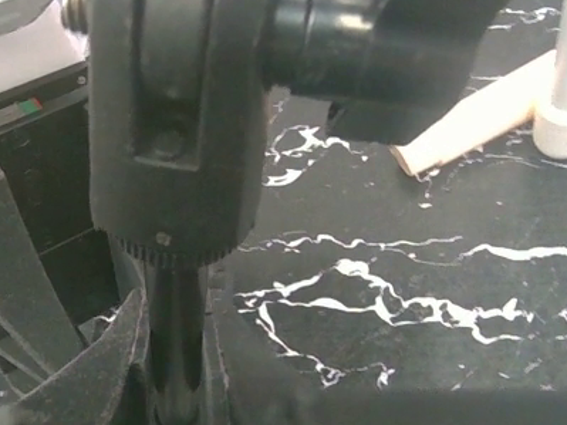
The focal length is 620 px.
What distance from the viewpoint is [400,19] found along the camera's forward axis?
0.256 ft

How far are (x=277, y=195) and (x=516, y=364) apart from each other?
188 millimetres

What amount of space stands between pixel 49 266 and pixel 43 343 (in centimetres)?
3.2

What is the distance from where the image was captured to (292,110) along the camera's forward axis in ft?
1.605

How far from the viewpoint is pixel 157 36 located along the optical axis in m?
0.074

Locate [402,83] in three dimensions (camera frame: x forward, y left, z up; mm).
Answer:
(82, -15, 16)

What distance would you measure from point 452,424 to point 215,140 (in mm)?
55

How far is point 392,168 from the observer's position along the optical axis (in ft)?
1.458

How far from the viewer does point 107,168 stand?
8.6 cm

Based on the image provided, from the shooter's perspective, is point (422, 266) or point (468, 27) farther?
point (422, 266)

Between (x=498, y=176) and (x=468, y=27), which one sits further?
(x=498, y=176)

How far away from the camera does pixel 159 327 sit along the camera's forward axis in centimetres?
11.0

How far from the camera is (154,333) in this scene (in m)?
0.111

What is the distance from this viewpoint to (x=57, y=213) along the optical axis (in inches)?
7.01

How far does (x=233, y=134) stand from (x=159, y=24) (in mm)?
17

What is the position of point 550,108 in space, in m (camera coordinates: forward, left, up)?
(0.383, -0.152, 0.060)

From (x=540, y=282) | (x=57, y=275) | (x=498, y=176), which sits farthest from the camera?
(x=498, y=176)

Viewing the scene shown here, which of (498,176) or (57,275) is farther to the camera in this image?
(498,176)

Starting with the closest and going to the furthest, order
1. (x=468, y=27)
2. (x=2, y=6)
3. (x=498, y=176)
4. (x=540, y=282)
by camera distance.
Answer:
(x=468, y=27) → (x=2, y=6) → (x=540, y=282) → (x=498, y=176)

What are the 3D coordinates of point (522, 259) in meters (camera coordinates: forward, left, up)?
(0.394, -0.141, -0.028)

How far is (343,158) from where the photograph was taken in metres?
0.457

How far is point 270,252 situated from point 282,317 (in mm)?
49

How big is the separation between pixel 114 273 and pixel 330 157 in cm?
27.2
